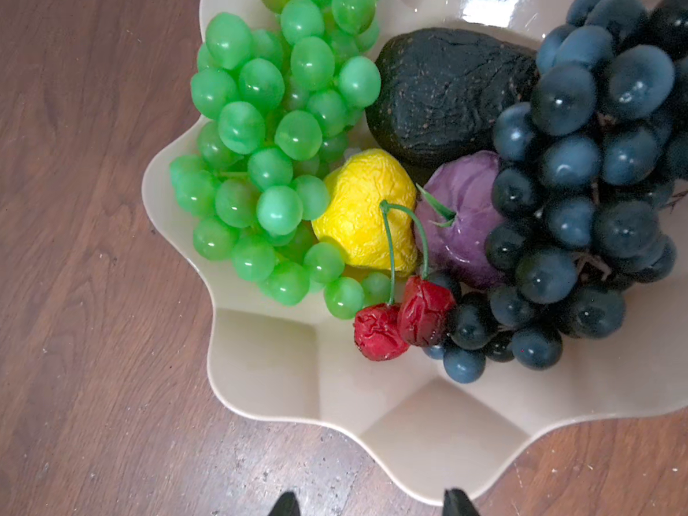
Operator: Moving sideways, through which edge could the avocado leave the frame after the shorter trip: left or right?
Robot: right
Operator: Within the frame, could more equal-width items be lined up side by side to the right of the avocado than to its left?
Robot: no
